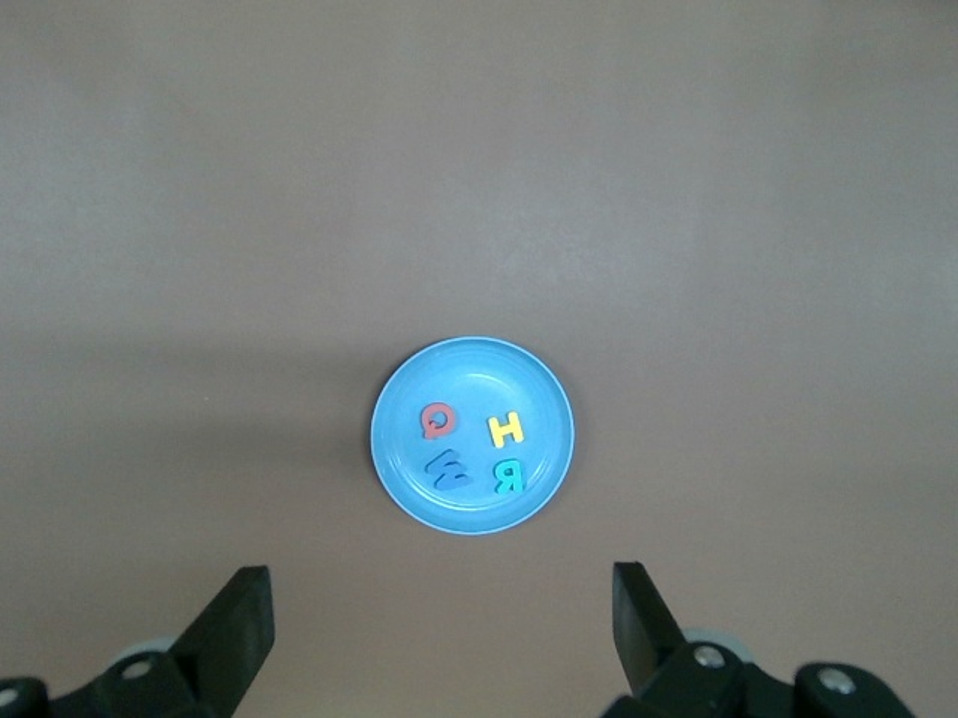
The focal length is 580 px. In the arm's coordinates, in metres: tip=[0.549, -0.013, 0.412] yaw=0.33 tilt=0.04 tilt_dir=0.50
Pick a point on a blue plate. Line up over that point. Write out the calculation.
Blue plate: pixel (472, 374)
Where the gripper would land: (449, 377)
Offset right in the image ≈ 0.022 m
Offset up in the image ≈ 0.003 m
Image right, in the arm's axes = (cos(yaw), sin(yaw)) = (cos(0.33), sin(0.33)) = (0.946, 0.324)
Image up, in the arm's axes = (-sin(yaw), cos(yaw)) = (-0.324, 0.946)
Move = offset right · image right + offset up · image up = 0.022 · (0.946, 0.324) + 0.003 · (-0.324, 0.946) = (0.020, 0.010) m
New position = tip + move = (0.549, -0.013) + (0.020, 0.010) = (0.569, -0.003) m
Distance to move = √(0.020² + 0.010²) = 0.022 m
Lined up before moving (within 0.02 m)? 0.022 ≥ 0.02, so no
